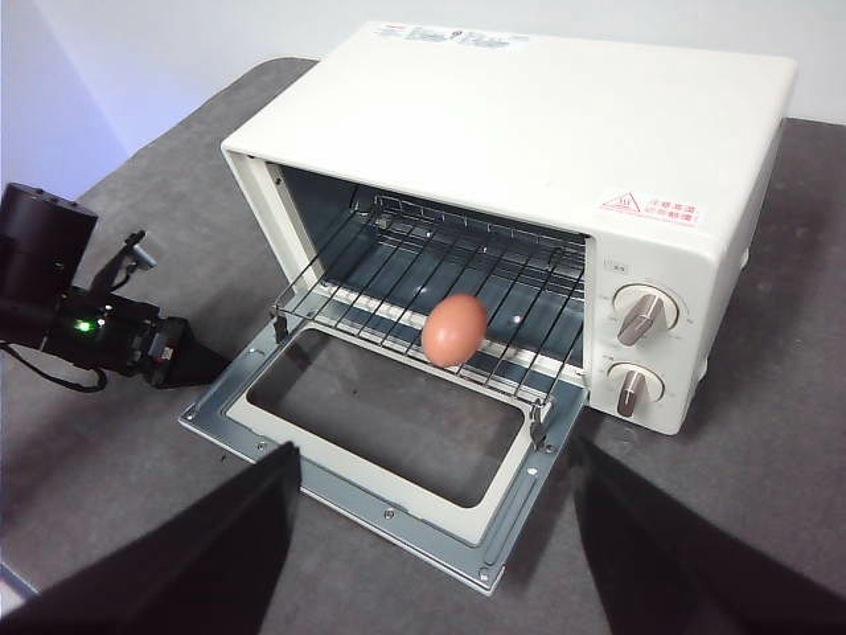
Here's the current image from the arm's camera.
* **distance, fingertips to the red-and-white warning sticker at (x=651, y=207):** 25.0 cm
